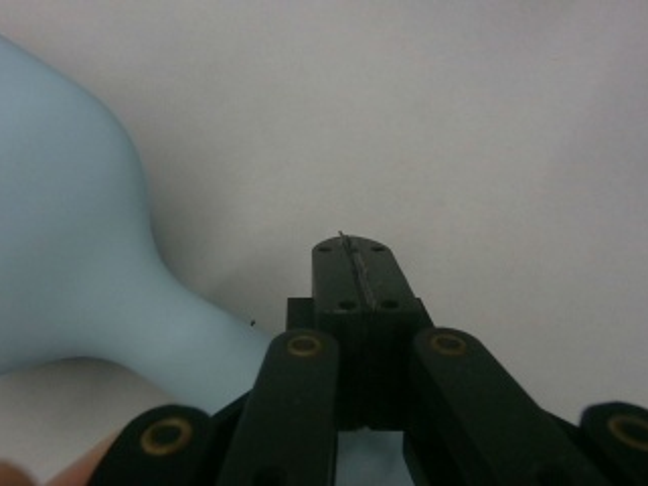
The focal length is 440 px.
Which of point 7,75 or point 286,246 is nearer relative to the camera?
point 7,75

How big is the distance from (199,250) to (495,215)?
0.092 meters

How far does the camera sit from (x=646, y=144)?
0.150m

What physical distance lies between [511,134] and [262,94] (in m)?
0.084

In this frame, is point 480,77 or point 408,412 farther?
point 480,77

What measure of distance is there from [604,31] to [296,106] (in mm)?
117

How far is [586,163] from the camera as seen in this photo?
0.147m

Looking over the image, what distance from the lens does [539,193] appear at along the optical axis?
14.2cm

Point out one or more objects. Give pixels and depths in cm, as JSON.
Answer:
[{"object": "brush", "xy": [7, 203], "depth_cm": 9.3}]

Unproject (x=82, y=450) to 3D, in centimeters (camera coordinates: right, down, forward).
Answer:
(-6.3, 5.4, 11.3)

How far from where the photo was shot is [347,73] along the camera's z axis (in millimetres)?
149

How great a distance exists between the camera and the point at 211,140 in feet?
0.455

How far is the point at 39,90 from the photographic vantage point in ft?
0.325

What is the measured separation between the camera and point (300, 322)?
0.085 metres

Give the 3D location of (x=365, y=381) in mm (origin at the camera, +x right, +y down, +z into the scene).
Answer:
(7, 24, 78)

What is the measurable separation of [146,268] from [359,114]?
3.36 inches

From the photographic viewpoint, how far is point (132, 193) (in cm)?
10.5

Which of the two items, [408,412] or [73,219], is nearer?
[408,412]
